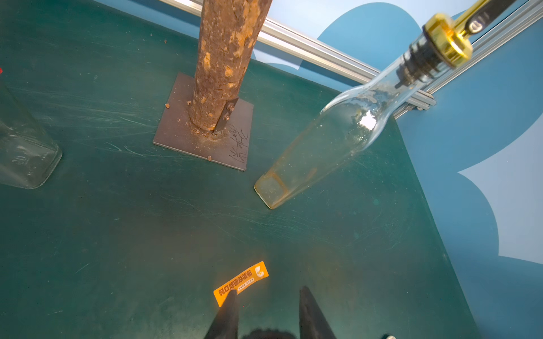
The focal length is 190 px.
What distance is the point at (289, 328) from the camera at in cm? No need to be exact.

about 27 cm

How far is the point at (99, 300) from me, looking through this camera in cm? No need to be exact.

about 20 cm

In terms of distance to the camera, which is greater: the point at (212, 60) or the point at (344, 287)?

the point at (344, 287)

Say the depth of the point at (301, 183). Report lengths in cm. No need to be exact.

about 24 cm

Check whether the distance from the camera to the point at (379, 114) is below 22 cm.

yes

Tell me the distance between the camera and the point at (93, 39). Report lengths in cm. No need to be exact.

about 29 cm

